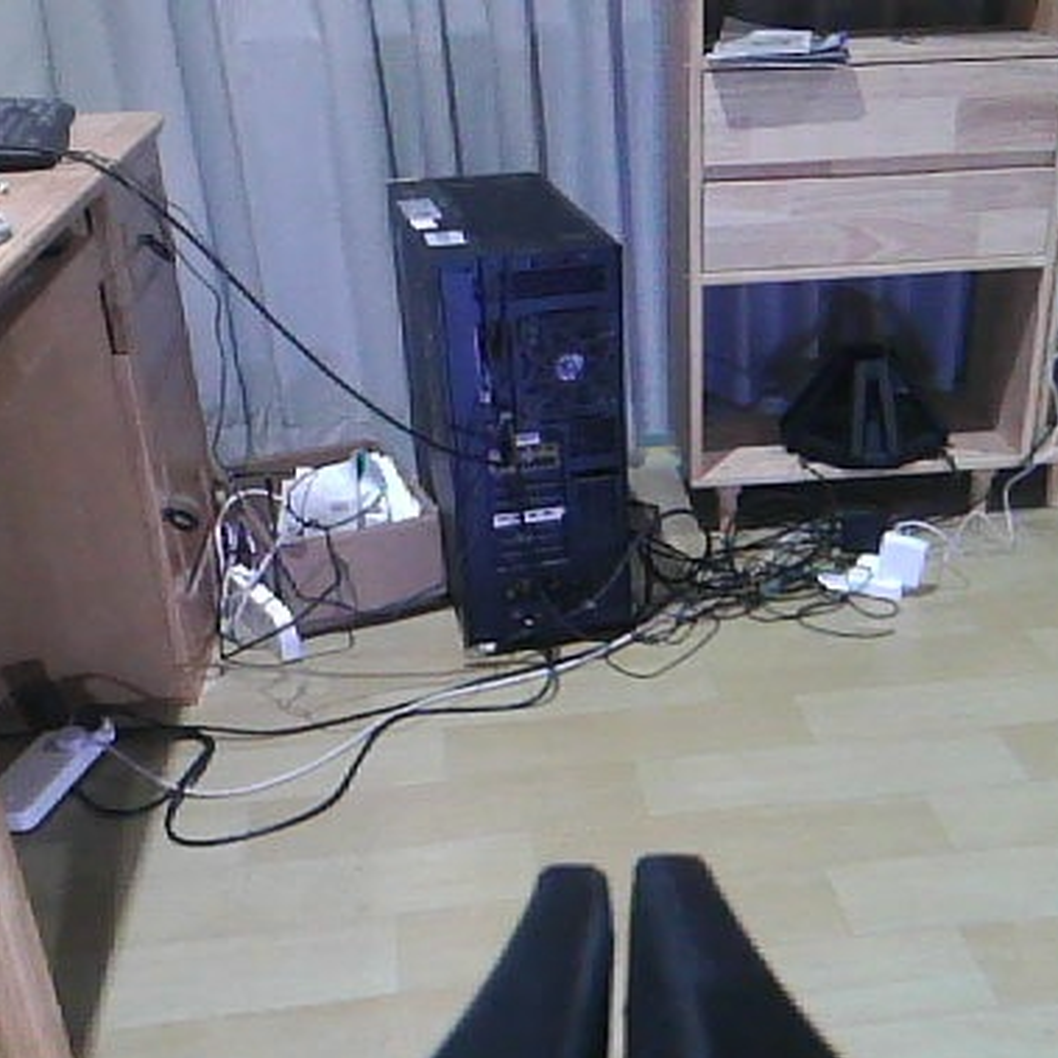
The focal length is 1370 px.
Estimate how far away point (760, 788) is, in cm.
171.4
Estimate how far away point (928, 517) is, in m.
2.420
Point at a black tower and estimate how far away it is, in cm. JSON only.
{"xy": [506, 272], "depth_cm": 175.6}
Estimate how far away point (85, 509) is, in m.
1.770
